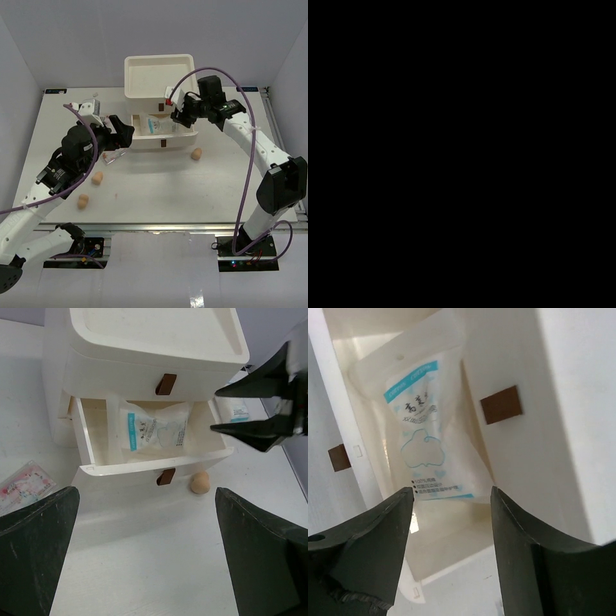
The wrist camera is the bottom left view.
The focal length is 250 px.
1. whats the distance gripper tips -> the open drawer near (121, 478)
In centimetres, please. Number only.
21.2
